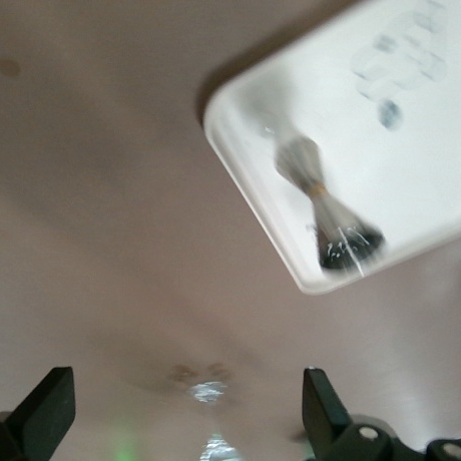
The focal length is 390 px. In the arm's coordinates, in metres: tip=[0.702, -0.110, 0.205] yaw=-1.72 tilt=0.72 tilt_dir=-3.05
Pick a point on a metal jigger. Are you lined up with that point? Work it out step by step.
Metal jigger: at (348, 241)
Spot straight below the gripper: (145, 143)
Error right in the picture ~ 0.121 m
Error up in the picture ~ -0.021 m
Picture right, in the arm's axes = (cos(yaw), sin(yaw)) = (cos(-1.72), sin(-1.72)) = (-0.149, -0.989)
Picture up, in the arm's axes = (-sin(yaw), cos(yaw)) = (0.989, -0.149)
Move = error right * picture right + error up * picture up = 0.121 * (-0.149, -0.989) + (-0.021) * (0.989, -0.149) = (-0.039, -0.117) m
Target = tip + move = (0.702, -0.110) + (-0.039, -0.117) = (0.663, -0.227) m
Distance to move = sqrt((-0.039)**2 + (-0.117)**2) = 0.123 m
Lined up (within 0.02 m)? 0.123 >= 0.02, so no
